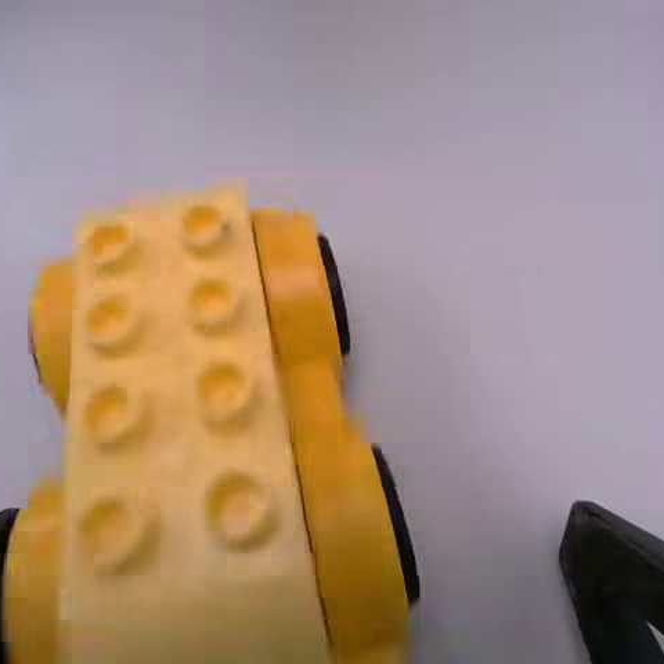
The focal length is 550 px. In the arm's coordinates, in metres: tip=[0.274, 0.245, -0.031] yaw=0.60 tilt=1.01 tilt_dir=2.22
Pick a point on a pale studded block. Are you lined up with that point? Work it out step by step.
Pale studded block: at (166, 471)
Spot straight below the gripper: (298, 537)
Offset right in the image ≈ -0.015 m
Offset up in the image ≈ 0.003 m
Image right, in the arm's axes = (cos(yaw), sin(yaw)) = (cos(0.60), sin(0.60)) = (0.825, 0.565)
Image up, in the arm's axes = (-sin(yaw), cos(yaw)) = (-0.565, 0.825)
Move = offset right * image right + offset up * image up = -0.015 * (0.825, 0.565) + 0.003 * (-0.565, 0.825) = (-0.014, -0.006) m
Target = tip + move = (0.274, 0.245) + (-0.014, -0.006) = (0.260, 0.239) m
Distance to move = sqrt((-0.014)^2 + (-0.006)^2) = 0.015 m
Lined up (within 0.02 m)? 0.015 < 0.02, so yes
